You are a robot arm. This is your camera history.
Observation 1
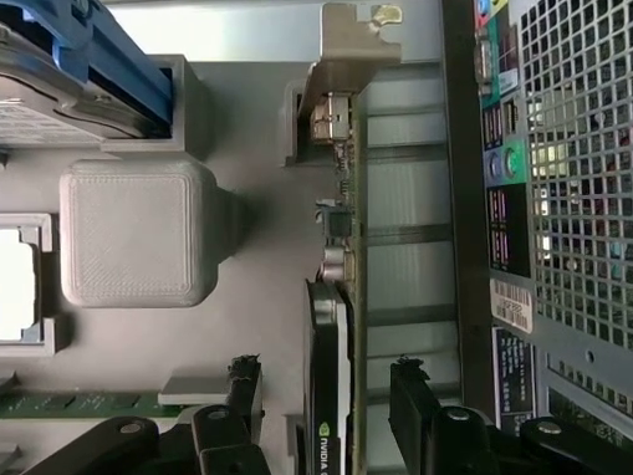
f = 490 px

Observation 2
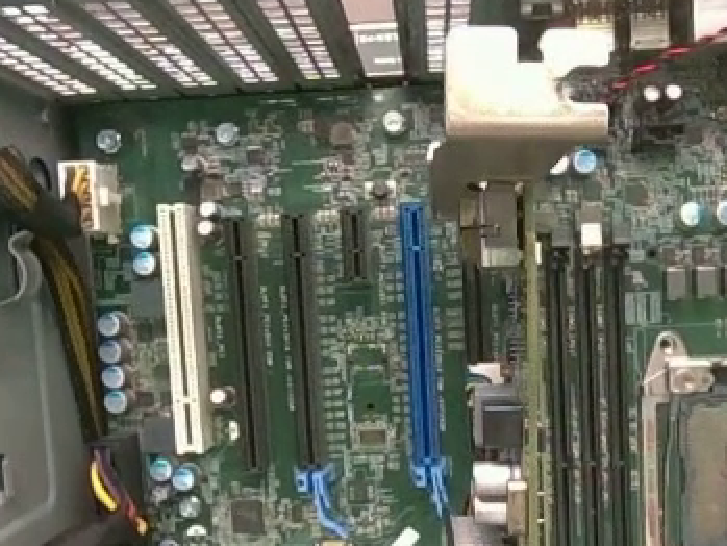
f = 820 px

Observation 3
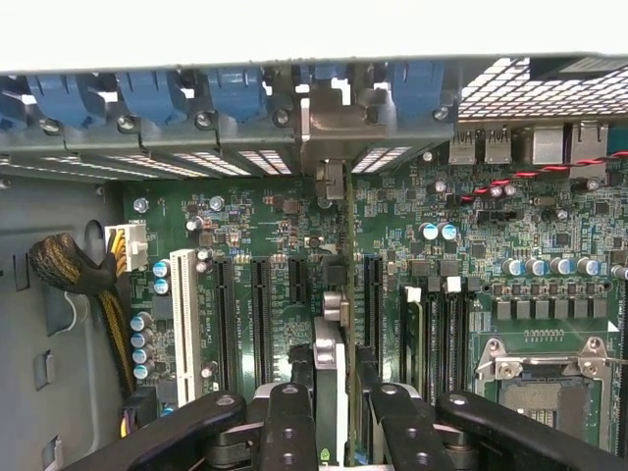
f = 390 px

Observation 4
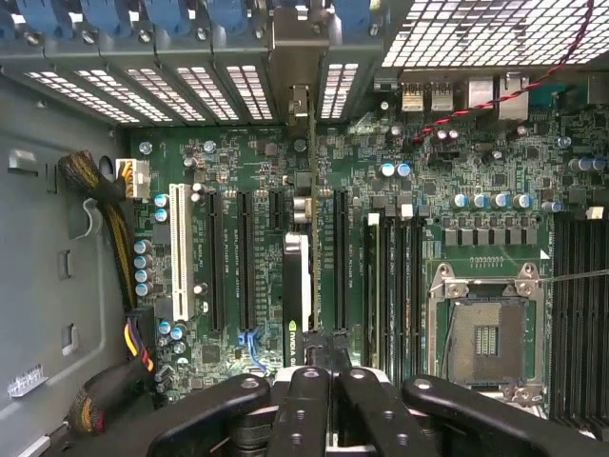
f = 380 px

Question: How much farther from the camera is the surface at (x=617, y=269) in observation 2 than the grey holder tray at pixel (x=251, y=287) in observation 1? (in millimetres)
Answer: 45

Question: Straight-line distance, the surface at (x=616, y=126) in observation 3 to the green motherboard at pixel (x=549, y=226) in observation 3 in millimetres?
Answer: 56

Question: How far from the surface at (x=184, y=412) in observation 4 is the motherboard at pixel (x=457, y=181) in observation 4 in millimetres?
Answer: 213

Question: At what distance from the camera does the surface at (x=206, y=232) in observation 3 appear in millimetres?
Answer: 210

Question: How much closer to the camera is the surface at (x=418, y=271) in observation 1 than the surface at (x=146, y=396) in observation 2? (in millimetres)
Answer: 55

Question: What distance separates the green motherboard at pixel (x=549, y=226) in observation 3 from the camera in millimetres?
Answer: 208

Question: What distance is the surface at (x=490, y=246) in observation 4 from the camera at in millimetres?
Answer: 242

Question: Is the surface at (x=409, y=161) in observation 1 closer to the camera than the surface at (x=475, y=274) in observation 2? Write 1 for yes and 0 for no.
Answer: 1

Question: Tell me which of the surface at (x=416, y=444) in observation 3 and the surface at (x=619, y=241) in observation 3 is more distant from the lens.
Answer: surface at (x=619, y=241) in observation 3

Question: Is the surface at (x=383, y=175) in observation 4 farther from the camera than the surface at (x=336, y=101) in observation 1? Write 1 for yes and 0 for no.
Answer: 1

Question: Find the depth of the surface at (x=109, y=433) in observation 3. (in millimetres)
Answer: 202

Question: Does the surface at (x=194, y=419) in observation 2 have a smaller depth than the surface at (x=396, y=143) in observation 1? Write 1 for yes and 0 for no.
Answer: 0

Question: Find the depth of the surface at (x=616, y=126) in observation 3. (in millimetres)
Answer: 183

